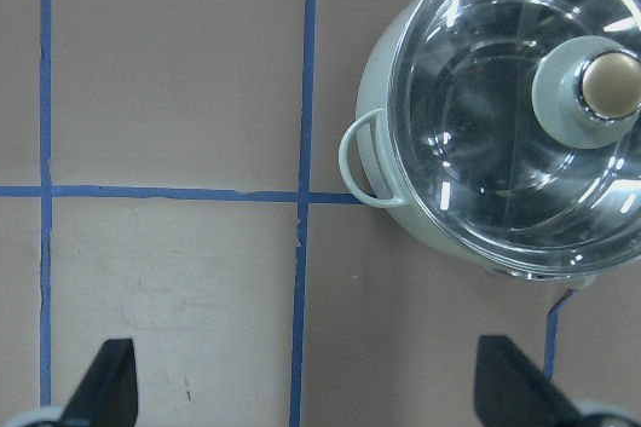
Camera view: the pot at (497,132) left or right of the gripper? Answer: Right, as far as I can tell.
Would the gripper still be short of the pot after advancing 12 centimetres in the direction it points? Answer: yes
End effector frame, image vertical: up or down toward the pot? Answer: It has to go up to point at the pot.
